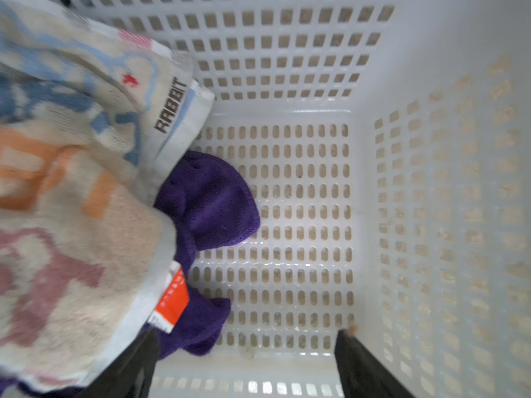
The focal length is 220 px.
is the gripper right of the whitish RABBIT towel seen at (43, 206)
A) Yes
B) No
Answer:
A
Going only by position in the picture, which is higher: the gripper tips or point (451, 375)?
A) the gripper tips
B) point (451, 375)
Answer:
A
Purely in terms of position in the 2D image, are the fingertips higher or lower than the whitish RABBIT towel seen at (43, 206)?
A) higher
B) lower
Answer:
B
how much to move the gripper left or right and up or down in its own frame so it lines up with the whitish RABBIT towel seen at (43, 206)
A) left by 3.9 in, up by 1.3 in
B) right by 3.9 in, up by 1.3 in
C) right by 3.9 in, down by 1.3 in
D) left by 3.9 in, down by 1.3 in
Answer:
A
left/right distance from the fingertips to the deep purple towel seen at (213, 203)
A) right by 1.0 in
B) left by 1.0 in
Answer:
B
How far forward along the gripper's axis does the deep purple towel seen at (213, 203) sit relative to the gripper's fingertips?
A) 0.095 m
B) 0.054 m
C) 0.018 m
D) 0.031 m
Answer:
A
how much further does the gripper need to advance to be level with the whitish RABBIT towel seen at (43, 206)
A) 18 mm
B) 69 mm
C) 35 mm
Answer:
C
